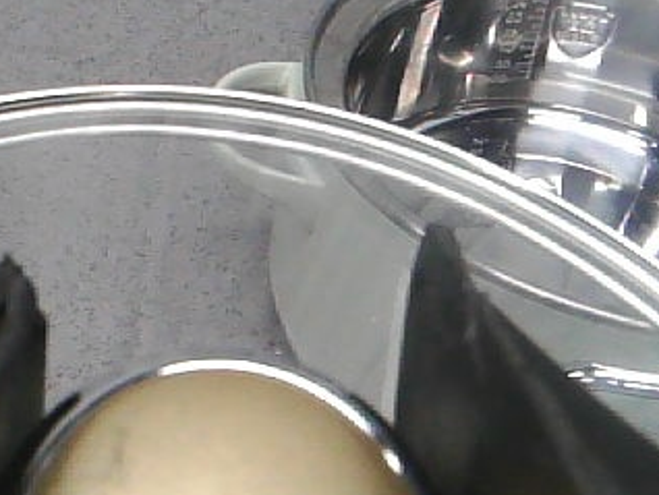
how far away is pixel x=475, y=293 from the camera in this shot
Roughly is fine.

4 inches

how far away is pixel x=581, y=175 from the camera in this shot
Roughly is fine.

20 inches

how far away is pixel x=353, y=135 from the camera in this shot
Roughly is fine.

8 inches

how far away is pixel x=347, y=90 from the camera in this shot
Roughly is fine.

15 inches

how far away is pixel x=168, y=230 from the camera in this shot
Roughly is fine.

20 inches

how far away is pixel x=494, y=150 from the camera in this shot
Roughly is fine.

20 inches

